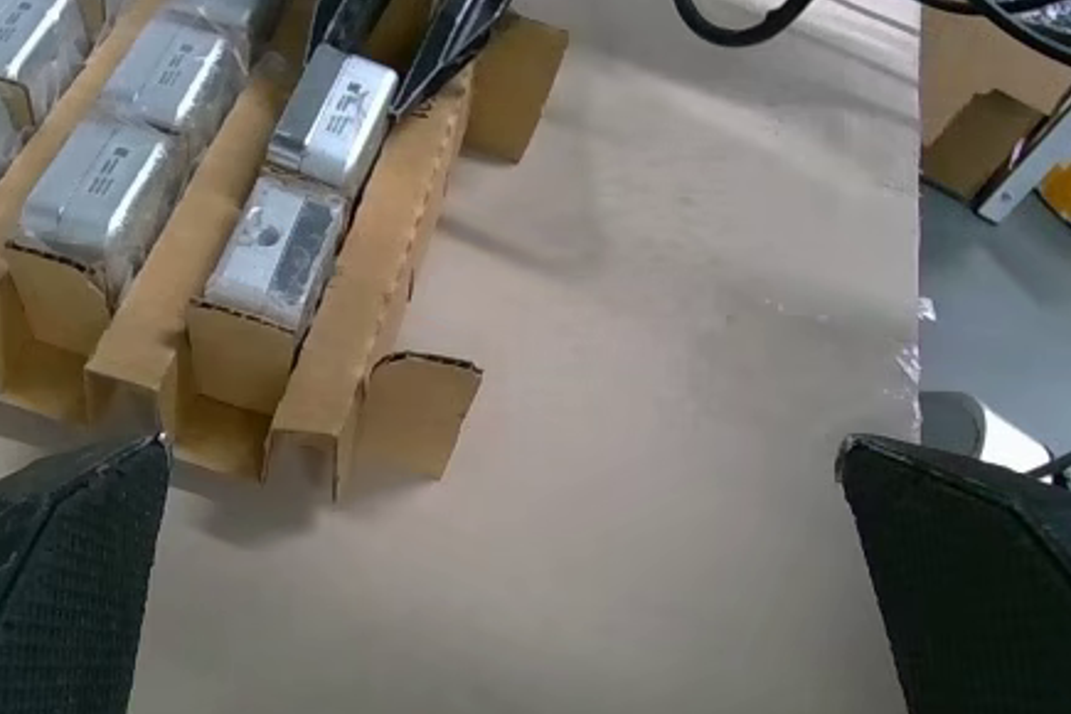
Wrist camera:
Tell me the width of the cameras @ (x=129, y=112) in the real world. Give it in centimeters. Around 2.9 cm, I'd say.
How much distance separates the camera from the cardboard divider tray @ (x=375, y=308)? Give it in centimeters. Depth: 23.5 cm.
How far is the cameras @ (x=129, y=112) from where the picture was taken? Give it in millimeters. Approximately 241 mm.
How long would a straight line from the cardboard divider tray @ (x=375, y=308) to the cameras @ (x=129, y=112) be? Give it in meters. Straight line: 0.081 m.
